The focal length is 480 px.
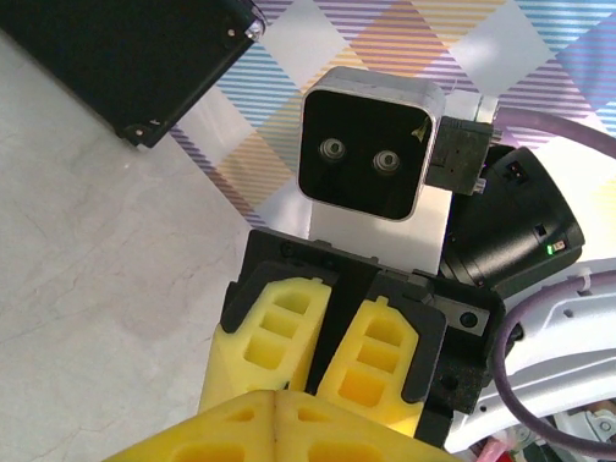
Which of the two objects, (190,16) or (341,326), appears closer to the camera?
(341,326)

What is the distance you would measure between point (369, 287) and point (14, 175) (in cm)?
37.4

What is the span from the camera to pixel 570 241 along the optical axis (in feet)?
0.735

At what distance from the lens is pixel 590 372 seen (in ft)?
1.247

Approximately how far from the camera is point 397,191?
0.160 m

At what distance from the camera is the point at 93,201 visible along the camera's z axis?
465mm

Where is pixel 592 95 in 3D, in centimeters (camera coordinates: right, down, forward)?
(34.5, -16.4, 60.8)

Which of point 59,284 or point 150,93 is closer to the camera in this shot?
point 59,284

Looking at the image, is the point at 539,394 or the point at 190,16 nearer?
the point at 539,394

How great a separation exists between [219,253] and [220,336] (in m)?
0.458

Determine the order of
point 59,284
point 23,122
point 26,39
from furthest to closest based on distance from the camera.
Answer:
point 26,39, point 23,122, point 59,284

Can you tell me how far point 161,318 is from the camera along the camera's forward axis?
1.473 ft

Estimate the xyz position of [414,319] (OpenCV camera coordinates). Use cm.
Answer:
(3.2, 2.7, 14.7)

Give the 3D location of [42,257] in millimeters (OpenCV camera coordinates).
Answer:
(-221, 22, 382)

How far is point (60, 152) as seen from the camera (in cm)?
46.7

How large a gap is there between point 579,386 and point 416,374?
0.320m

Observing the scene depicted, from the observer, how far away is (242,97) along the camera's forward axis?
68.3 centimetres

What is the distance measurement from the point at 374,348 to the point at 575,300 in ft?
0.762

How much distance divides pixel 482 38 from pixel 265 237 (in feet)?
1.755

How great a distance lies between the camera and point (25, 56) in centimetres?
50.7

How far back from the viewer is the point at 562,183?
0.651 meters

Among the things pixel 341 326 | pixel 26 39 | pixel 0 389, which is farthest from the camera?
pixel 26 39

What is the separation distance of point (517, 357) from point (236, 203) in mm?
520
